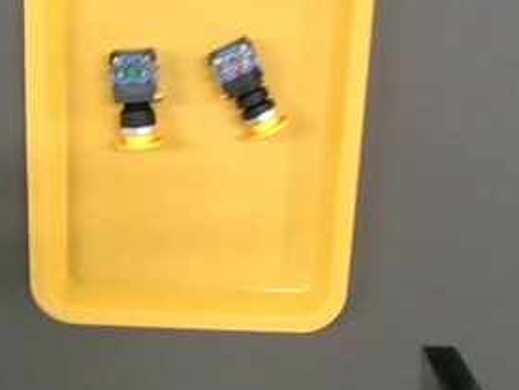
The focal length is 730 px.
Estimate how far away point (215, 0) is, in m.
0.585
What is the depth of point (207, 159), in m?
0.617
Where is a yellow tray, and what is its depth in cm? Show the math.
Pixel: (211, 230)
Opposite edges: (27, 118), (360, 133)
Span in pixels = √((360 - 27)² + (133 - 118)²) = 333 px
Real span ≈ 26.6 cm
Distance from the camera = focal length × real span / span in pixels = 730 × 26.6 / 333 = 58.3 cm
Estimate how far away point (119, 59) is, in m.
0.562
